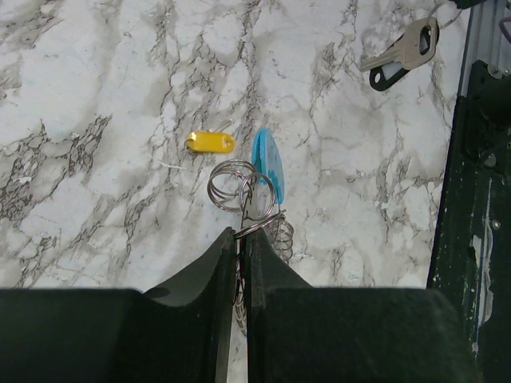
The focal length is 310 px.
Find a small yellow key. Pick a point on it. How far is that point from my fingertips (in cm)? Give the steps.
Where the fingertips would meet: at (243, 234), depth ≈ 14.9 cm
Small yellow key: at (200, 141), depth ≈ 31.1 cm
Ahead = object depth - fingertip depth = 31.1 - 14.9 = 16.2 cm
Right of the fingertips ≈ -5.1 cm
Down from the fingertips ≈ -7.2 cm
Straight-line distance = sqrt(ahead^2 + right^2 + down^2) = sqrt(16.2^2 + (-5.1)^2 + (-7.2)^2) = 18.4 cm
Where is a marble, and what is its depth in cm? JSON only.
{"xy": [108, 81], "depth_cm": 31.0}
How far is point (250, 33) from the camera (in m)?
0.386
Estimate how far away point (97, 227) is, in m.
0.264
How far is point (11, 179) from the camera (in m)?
0.256
